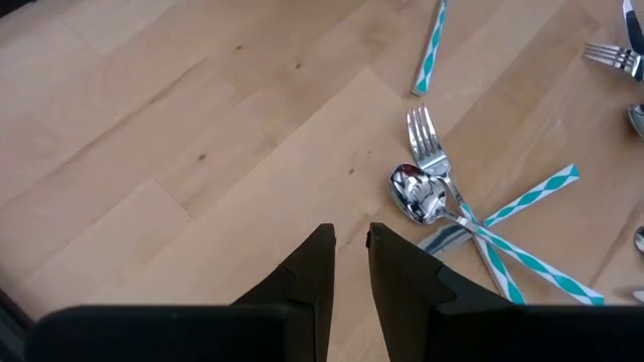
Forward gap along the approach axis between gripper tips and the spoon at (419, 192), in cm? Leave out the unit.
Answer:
13.9
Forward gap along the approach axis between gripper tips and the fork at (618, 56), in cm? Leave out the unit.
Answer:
27.5
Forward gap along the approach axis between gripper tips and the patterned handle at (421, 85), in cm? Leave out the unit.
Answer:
21.1
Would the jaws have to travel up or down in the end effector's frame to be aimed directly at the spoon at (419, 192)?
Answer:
down
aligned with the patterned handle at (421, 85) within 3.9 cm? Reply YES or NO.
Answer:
NO.
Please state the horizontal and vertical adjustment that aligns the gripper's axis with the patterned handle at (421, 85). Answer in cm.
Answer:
right: 7.6 and up: 3.9
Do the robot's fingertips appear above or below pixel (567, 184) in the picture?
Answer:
Below.
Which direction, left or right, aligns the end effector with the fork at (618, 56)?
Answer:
right
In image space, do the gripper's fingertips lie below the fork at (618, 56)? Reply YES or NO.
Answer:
YES.
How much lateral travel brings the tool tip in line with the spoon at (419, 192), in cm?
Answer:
right: 6.3
